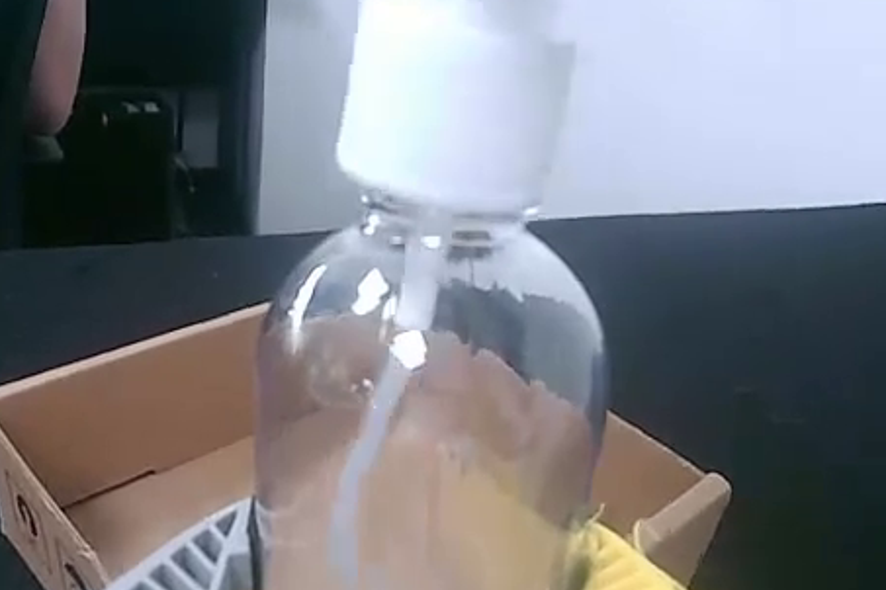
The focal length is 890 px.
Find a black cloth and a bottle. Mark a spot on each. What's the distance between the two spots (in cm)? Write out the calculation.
Black cloth: at (822, 356), depth: about 44.7 cm
Bottle: at (435, 352), depth: about 9.2 cm
Difference across the image: about 22.1 cm
Depth difference = 44.7 - 9.2 = 35.5 cm
Total distance = sqrt(difference across the image^2 + depth difference^2) = sqrt(22.1^2 + 35.5^2) = 41.8 cm
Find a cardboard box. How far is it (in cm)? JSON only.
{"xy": [112, 450], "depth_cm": 29.1}
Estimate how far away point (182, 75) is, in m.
1.832
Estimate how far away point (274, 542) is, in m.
0.108
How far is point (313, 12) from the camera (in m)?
1.815
